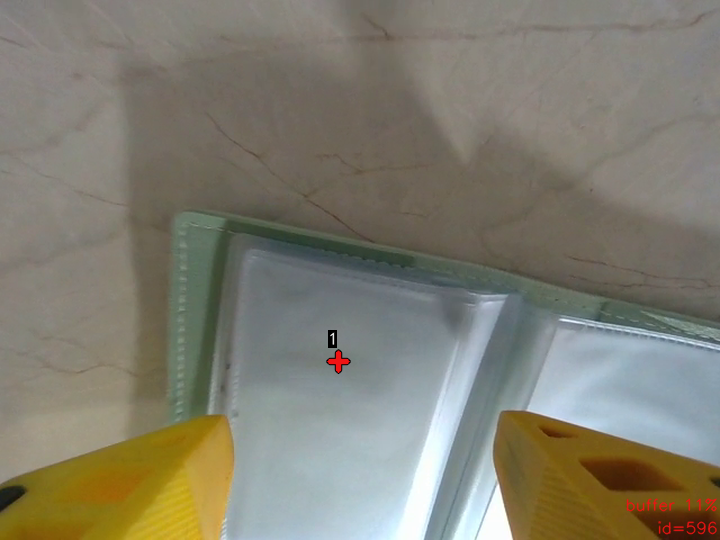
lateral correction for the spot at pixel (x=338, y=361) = 6 mm left.
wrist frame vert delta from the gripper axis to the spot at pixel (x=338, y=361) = 6 mm up.
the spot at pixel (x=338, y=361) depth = 106 mm.
